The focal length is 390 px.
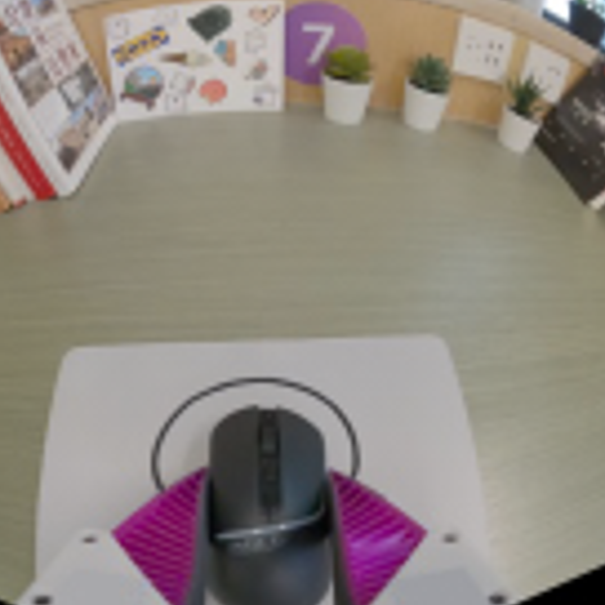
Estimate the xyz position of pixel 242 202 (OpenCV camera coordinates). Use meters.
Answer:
(-0.050, -0.086, 0.322)

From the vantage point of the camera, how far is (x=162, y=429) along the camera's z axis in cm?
20.2

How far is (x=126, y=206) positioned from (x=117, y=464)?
0.733 feet

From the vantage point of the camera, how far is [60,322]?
23.7 centimetres

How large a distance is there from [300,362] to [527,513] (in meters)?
0.178

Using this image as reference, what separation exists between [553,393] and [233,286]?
0.811 feet

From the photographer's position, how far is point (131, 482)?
180 mm

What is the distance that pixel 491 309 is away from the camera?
0.274m

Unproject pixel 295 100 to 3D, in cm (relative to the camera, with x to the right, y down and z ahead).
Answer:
(-0.3, -25.5, 44.4)

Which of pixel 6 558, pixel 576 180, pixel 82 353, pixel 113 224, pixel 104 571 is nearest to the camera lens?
pixel 104 571

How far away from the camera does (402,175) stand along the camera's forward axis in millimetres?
367

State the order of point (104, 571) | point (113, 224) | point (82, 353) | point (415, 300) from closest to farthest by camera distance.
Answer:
point (104, 571)
point (82, 353)
point (415, 300)
point (113, 224)

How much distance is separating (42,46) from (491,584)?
0.477 metres

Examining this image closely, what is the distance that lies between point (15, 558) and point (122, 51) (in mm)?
496

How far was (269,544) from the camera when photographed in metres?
0.117

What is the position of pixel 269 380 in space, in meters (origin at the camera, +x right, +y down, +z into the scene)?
(-0.019, 0.046, 0.226)

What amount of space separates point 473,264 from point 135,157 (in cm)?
34.0

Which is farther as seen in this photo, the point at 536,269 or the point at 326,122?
the point at 326,122

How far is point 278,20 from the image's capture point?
352mm

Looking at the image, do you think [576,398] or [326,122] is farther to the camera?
[326,122]

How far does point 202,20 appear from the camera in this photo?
0.340m

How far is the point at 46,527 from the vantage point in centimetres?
15.5

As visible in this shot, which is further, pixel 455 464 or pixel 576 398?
pixel 576 398
